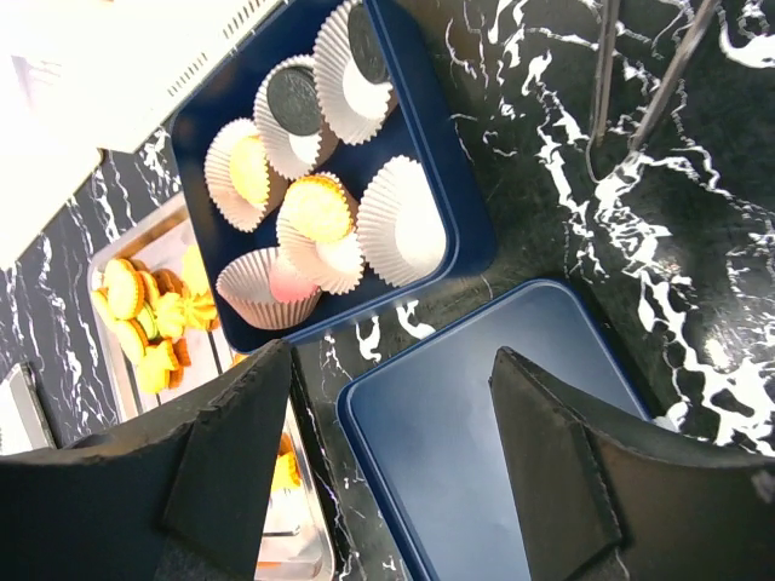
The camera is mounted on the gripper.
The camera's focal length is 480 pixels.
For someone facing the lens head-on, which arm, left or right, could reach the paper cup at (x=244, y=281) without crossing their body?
right
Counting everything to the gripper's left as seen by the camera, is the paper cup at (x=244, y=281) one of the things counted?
yes
